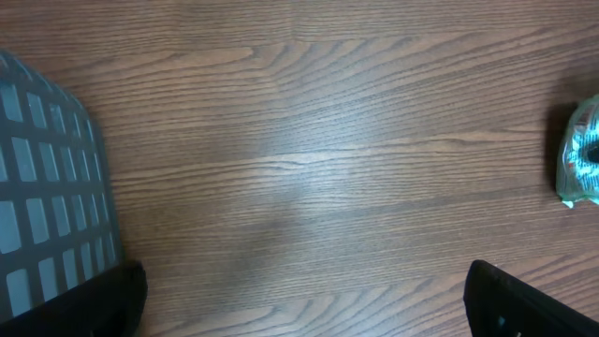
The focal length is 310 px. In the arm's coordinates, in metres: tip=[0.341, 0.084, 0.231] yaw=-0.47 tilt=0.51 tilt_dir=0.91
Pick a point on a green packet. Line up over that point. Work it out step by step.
Green packet: pixel (577, 186)
Spot straight below the gripper: (276, 210)
Error right in the image ≈ 0.333 m
Error up in the image ≈ 0.030 m
Image right, in the arm's axes = (cos(yaw), sin(yaw)) = (cos(-0.47), sin(-0.47)) = (0.892, -0.453)
Image up, in the arm's axes = (-sin(yaw), cos(yaw)) = (0.453, 0.892)
Move = error right · image right + error up · image up = 0.333 · (0.892, -0.453) + 0.030 · (0.453, 0.892) = (0.311, -0.124) m
New position = tip + move = (0.341, 0.084) + (0.311, -0.124) = (0.652, -0.040) m
Length of the move = √(0.311² + (-0.124)²) = 0.335 m
Lined up already (within 0.02 m)? 0.335 ≥ 0.02, so no
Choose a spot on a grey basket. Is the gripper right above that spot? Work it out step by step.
Grey basket: pixel (59, 227)
Spot straight below the gripper: (276, 210)
Error right in the image ≈ -0.150 m
Error up in the image ≈ -0.003 m
Image right, in the arm's axes = (cos(yaw), sin(yaw)) = (cos(-0.47), sin(-0.47)) = (0.892, -0.453)
Image up, in the arm's axes = (-sin(yaw), cos(yaw)) = (0.453, 0.892)
Move = error right · image right + error up · image up = -0.150 · (0.892, -0.453) + (-0.003) · (0.453, 0.892) = (-0.135, 0.065) m
New position = tip + move = (0.341, 0.084) + (-0.135, 0.065) = (0.206, 0.149) m
Length of the move = √((-0.135)² + 0.065²) = 0.150 m
Lined up (within 0.02 m)? 0.150 ≥ 0.02, so no
